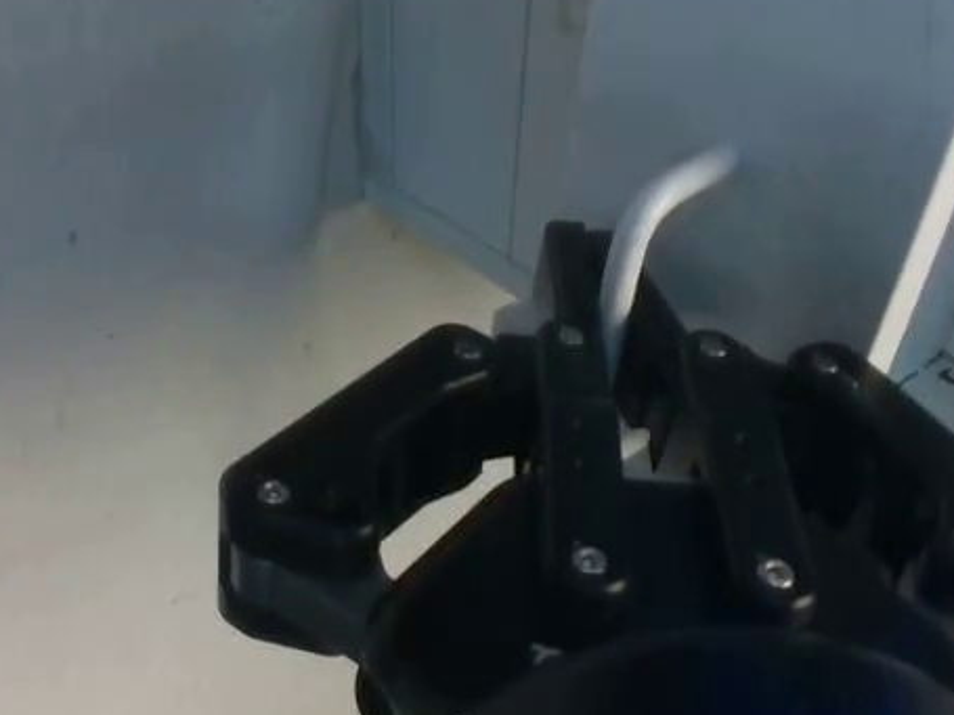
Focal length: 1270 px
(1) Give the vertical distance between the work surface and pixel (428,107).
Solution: Its height is 38 millimetres.
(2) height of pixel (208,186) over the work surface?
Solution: Its height is 0 millimetres.
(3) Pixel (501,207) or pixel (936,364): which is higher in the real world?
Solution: It's pixel (936,364).
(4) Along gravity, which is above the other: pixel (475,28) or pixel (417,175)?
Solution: It's pixel (475,28).
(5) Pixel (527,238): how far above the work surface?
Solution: It's 100 millimetres up.
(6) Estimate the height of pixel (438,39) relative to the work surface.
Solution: It's 45 millimetres up.
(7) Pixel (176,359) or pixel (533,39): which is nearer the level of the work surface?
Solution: Pixel (176,359) is lower.
